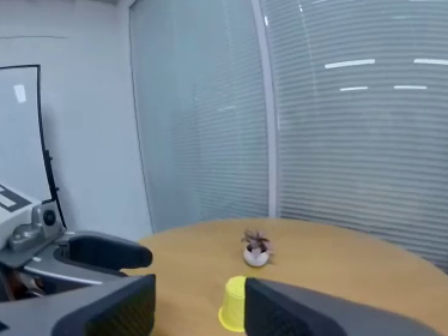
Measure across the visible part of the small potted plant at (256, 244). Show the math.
Real span ≈ 8.5 cm
Edge pixels: (256, 232), (256, 267)
Apparent span = 267 − 232 = 35 px
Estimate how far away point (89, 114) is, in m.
1.195
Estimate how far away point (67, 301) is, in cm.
6.1
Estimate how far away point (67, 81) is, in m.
1.074
